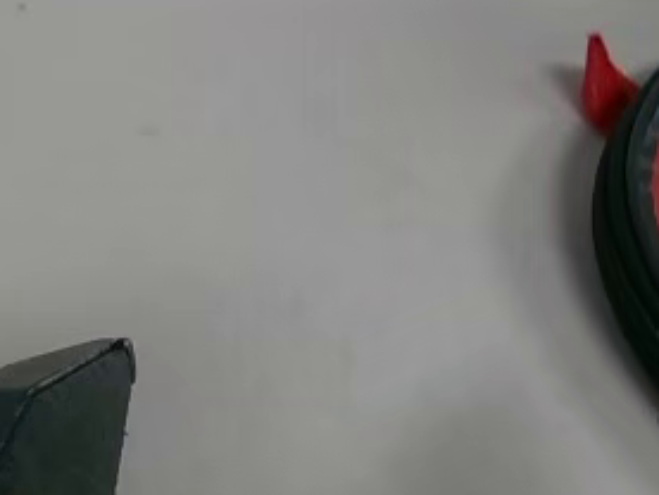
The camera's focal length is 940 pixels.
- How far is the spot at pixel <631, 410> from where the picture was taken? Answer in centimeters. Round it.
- Estimated at 17 cm.
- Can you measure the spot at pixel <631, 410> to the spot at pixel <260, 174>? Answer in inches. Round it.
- It's about 3 in.
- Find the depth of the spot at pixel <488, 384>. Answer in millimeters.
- 168 mm.
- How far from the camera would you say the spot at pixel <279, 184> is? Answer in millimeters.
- 192 mm from the camera.
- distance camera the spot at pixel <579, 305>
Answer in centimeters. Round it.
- 18 cm or so.
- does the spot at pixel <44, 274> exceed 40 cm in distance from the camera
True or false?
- false
